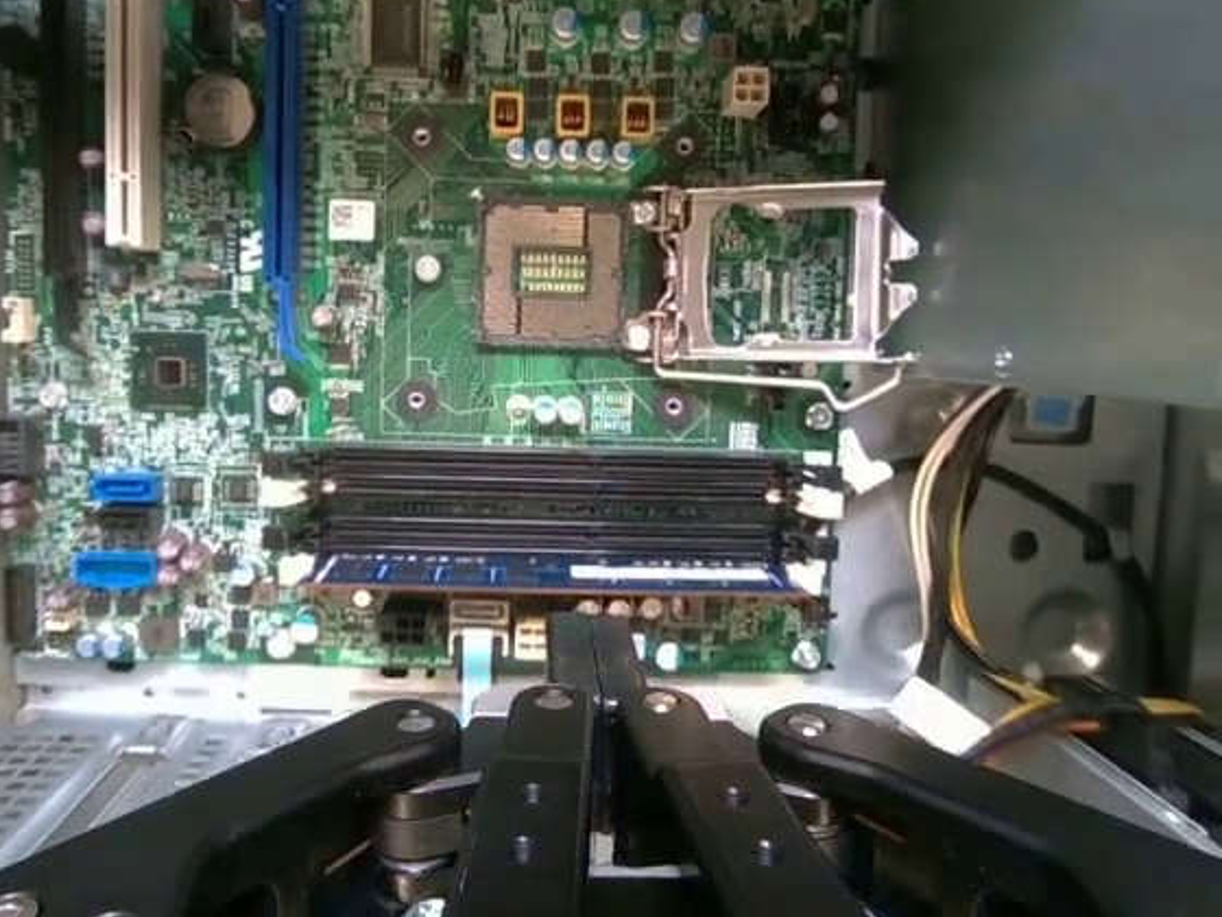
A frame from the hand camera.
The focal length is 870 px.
Measured in 3D, the distance from the white latches @ [823, 501] to the open processor socket @ [546, 269] is 10 cm.
The span of the open processor socket from edge to edge is 4 cm.
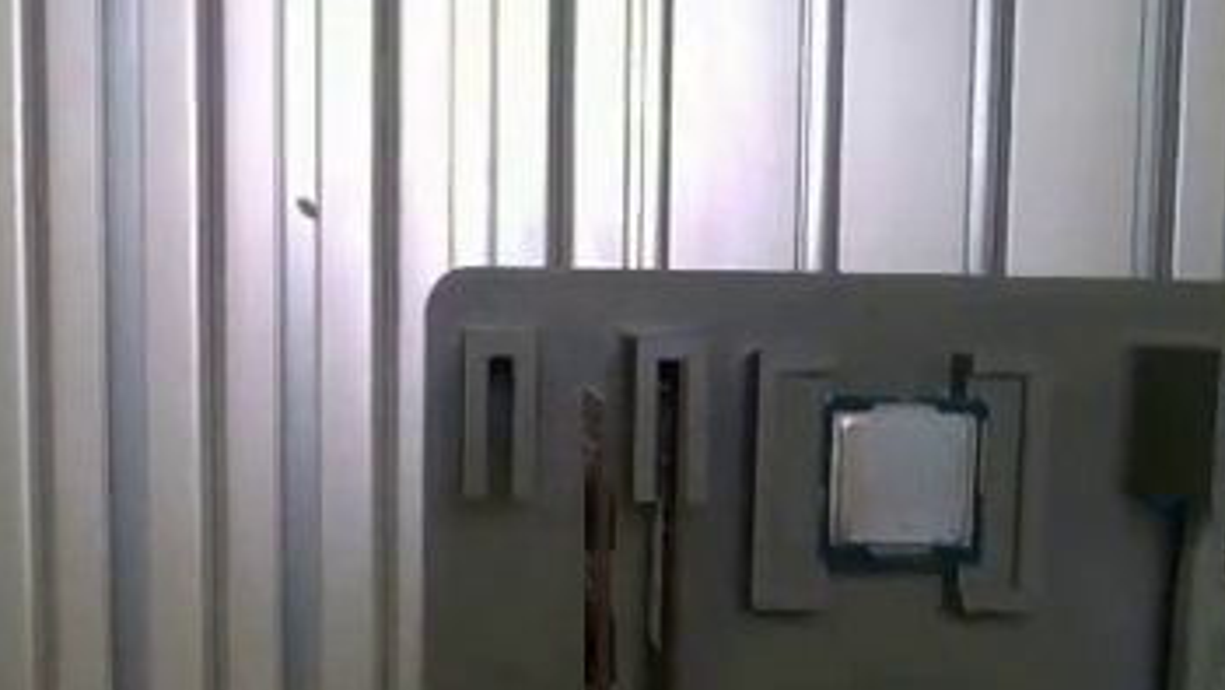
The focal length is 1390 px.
The span of the small silver chip from edge to edge is 3 cm.
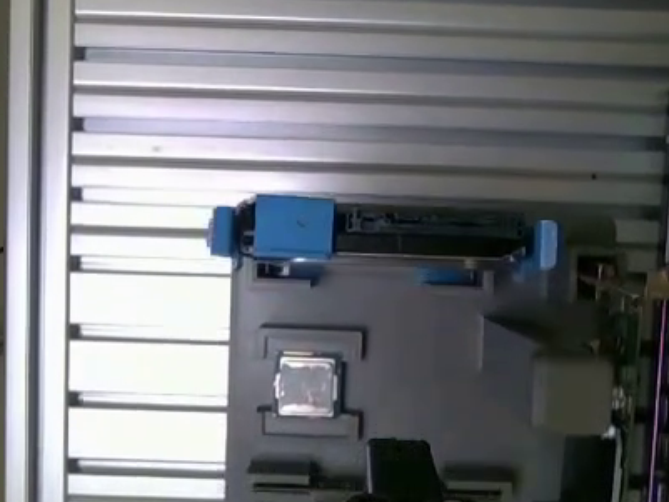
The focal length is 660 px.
The span of the silver chip from edge to edge is 4 cm.
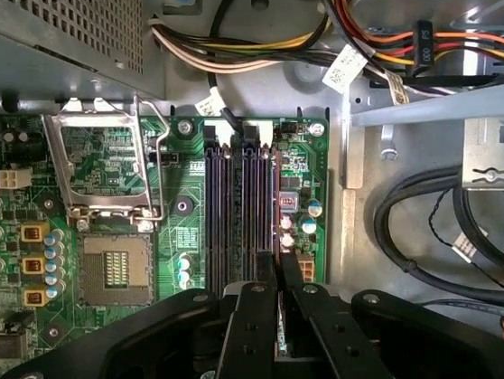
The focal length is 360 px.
The span of the processor socket from edge to edge is 4 cm.
